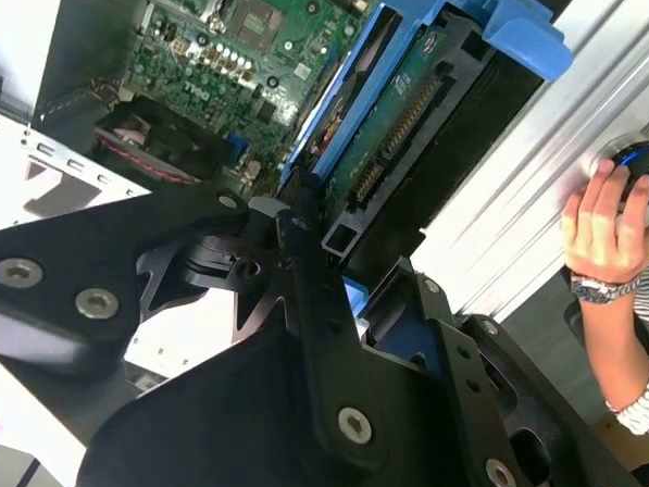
1. Find a dark round knob and give the pixel. Return JSON.
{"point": [637, 164]}
2. how far point x=98, y=214 from point x=597, y=287
I need it in m. Return JSON.
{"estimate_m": 0.558}
3. i need the depth for point x=141, y=15
I need it in m. Return JSON.
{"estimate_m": 0.382}
